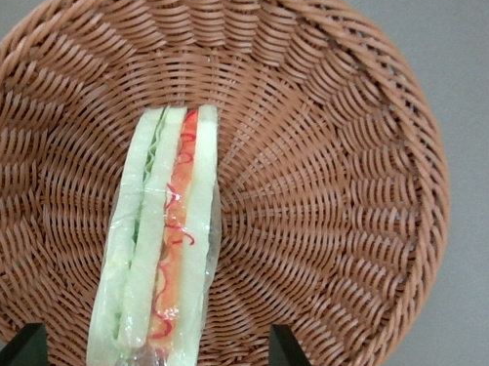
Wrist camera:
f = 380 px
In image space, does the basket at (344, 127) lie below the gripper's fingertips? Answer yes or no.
No.

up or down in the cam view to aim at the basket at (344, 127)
Up.

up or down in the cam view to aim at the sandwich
Up.

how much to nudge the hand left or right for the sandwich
Left by 0.2cm.

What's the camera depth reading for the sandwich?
18.1cm.

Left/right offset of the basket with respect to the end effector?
Right by 11.0cm.

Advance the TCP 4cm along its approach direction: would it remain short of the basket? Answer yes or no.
Yes.

